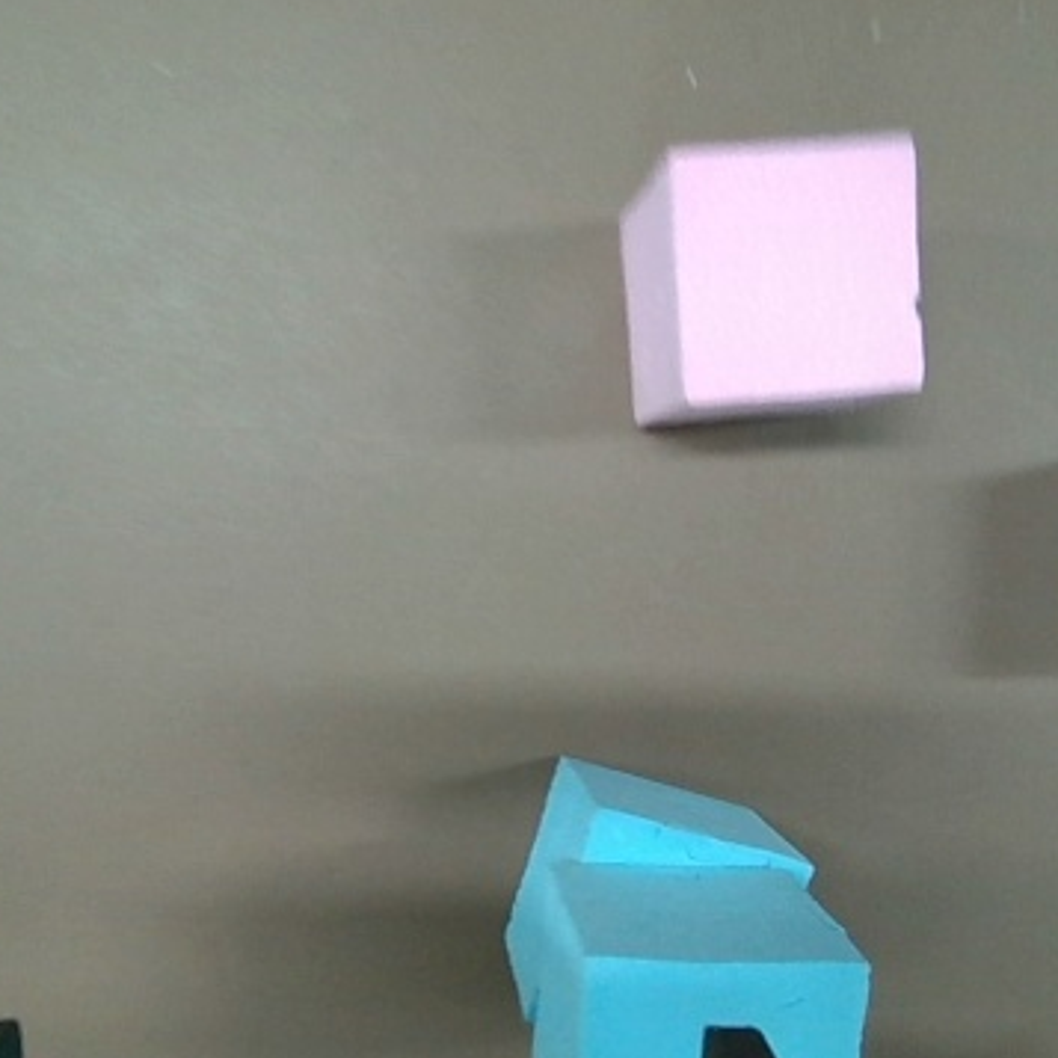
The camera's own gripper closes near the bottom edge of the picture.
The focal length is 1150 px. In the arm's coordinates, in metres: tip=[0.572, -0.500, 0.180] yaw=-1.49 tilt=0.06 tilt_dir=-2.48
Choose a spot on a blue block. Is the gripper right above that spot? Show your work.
Blue block: pixel (671, 923)
Spot straight below the gripper: (385, 739)
Gap right in the picture ~ 0.065 m
Gap up in the picture ~ -0.021 m
Picture right, in the arm's axes = (cos(yaw), sin(yaw)) = (cos(-1.49), sin(-1.49)) = (0.081, -0.997)
Picture up, in the arm's axes = (-sin(yaw), cos(yaw)) = (0.997, 0.081)
Move = gap right * picture right + gap up * picture up = 0.065 * (0.081, -0.997) + (-0.021) * (0.997, 0.081) = (-0.016, -0.067) m
Target = tip + move = (0.572, -0.500) + (-0.016, -0.067) = (0.556, -0.567) m
Distance to move = sqrt((-0.016)**2 + (-0.067)**2) = 0.069 m
Lined up (within 0.02 m)? 0.069 >= 0.02, so no
